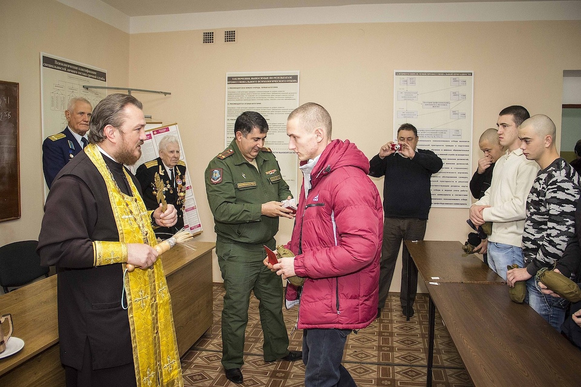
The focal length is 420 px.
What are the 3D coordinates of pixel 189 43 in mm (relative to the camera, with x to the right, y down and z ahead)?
(-1192, -1768, 4910)

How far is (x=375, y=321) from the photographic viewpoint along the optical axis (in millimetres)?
3926

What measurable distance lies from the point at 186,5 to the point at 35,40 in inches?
63.1

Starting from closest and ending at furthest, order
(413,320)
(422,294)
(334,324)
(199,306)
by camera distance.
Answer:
(334,324), (199,306), (413,320), (422,294)

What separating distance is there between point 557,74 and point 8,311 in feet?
16.7

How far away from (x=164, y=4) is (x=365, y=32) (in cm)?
224

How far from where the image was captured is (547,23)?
4332 millimetres

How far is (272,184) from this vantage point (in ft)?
10.1

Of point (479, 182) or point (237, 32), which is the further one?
point (237, 32)

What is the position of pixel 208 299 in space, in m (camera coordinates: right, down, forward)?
(-0.70, 0.91, 3.54)

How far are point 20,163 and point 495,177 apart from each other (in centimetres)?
382

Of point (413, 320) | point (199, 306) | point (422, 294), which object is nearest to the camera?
point (199, 306)

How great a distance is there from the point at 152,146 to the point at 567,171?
3.68 metres

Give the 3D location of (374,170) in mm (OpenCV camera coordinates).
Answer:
(843, -235, 4156)

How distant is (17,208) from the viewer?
11.8 feet

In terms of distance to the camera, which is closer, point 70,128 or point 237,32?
point 70,128

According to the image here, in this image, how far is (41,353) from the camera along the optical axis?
1752 mm

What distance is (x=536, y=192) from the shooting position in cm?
229

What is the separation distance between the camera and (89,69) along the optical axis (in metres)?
4.41

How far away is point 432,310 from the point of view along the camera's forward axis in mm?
2576

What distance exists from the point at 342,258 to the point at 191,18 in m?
4.18

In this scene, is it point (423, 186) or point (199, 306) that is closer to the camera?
point (199, 306)

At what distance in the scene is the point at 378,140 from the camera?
464cm
